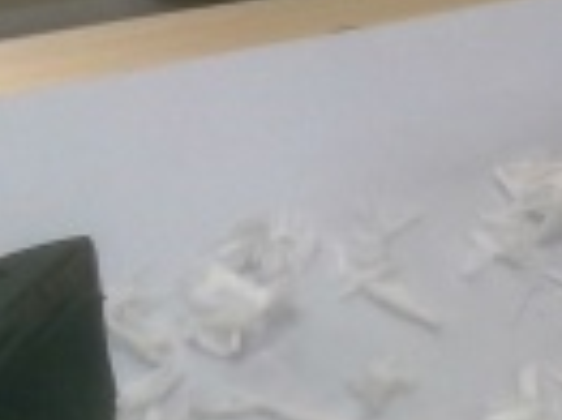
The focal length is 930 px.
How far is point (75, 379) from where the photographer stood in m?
0.087

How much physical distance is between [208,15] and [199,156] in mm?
203

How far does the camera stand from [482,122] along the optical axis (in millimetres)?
415

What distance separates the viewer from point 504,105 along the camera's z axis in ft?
1.419

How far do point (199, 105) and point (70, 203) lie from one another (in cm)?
9.1

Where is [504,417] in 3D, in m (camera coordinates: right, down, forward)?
(0.065, 0.060, 0.262)

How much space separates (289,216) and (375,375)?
8.7 cm

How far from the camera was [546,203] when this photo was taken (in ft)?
1.177

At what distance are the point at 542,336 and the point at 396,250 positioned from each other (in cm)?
6.3

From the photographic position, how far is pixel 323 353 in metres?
0.286

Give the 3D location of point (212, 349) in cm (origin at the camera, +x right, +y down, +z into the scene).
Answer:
(-1.9, 4.2, 28.7)

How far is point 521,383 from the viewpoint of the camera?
0.275 metres

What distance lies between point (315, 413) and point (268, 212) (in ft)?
0.338

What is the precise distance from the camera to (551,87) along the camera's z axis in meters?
0.449

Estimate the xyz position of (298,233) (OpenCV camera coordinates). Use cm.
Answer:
(0.7, 0.8, 33.8)

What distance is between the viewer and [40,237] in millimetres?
333

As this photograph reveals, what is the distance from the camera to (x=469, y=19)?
518 millimetres
